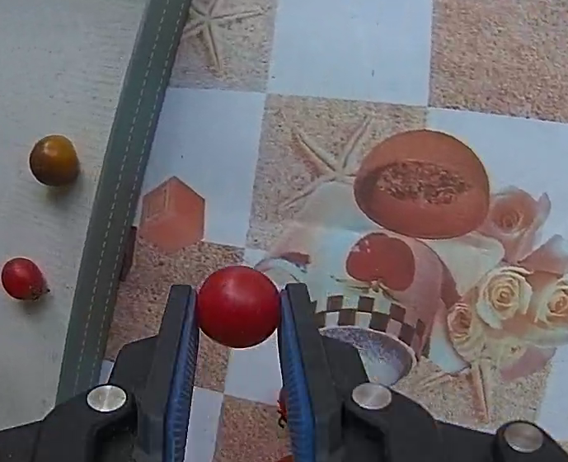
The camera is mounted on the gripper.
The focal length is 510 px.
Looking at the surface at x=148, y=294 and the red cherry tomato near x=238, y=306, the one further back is the surface at x=148, y=294.
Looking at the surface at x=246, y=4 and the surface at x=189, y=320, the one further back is the surface at x=246, y=4.
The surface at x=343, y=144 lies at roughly 7.8 in from the camera.
